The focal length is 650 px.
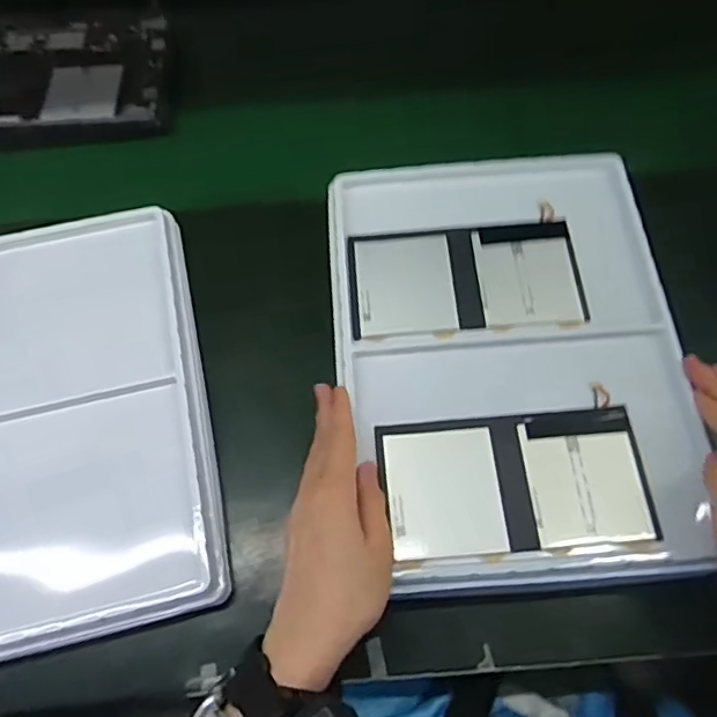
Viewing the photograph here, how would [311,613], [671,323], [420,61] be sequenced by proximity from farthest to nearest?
[420,61]
[671,323]
[311,613]

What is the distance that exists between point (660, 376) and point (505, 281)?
12.7 centimetres

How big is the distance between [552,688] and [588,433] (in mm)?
227

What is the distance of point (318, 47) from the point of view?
3.073 ft

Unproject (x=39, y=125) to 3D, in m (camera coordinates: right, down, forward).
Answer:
(-0.303, -0.222, 0.614)

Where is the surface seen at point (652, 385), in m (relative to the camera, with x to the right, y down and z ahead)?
(0.203, 0.019, 0.448)

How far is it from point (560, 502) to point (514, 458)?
4.0cm

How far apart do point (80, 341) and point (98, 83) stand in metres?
0.28

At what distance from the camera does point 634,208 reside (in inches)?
19.65

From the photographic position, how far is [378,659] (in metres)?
0.43

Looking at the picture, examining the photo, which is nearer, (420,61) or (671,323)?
(671,323)

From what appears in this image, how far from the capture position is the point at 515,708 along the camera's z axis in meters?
0.50

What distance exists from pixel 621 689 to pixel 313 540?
1.034 ft

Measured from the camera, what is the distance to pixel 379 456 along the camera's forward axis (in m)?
0.44

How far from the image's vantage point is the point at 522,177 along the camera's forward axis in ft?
1.74

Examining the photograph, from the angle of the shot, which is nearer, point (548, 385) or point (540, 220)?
point (548, 385)

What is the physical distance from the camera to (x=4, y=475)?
51.0cm

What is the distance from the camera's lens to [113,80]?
2.081ft

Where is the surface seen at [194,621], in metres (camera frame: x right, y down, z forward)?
(-0.110, 0.177, 0.442)

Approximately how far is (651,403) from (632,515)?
7.9 centimetres

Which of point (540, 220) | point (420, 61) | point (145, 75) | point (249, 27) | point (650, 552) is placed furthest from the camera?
point (249, 27)

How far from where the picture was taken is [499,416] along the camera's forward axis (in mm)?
450

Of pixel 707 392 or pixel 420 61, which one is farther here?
pixel 420 61
